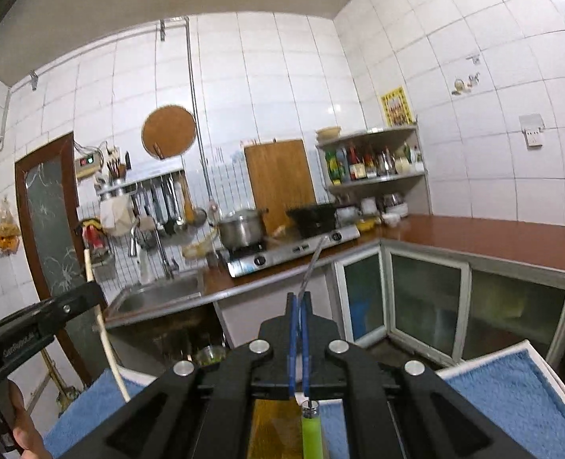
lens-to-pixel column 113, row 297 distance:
130 cm
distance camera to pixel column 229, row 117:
149 cm
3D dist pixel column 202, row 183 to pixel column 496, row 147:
175 cm
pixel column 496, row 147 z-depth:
89 cm
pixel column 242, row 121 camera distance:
152 cm
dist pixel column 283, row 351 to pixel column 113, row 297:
171 cm
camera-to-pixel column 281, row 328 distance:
9 cm
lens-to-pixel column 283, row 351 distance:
8 cm
